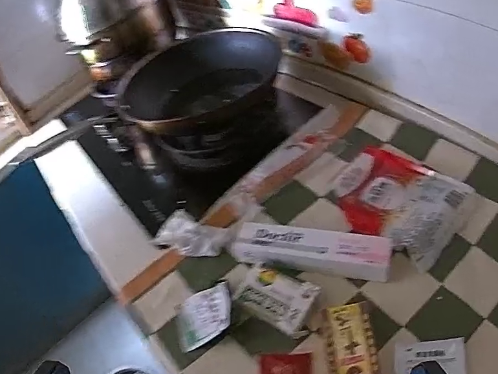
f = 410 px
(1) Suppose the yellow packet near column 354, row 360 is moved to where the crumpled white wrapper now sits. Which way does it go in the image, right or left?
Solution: left
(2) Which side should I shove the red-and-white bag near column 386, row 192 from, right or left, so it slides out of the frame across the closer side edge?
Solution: left
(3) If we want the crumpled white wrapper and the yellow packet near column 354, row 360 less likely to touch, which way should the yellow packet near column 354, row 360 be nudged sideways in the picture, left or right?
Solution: right
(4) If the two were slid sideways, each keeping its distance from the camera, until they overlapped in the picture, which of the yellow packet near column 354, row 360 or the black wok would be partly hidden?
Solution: the black wok
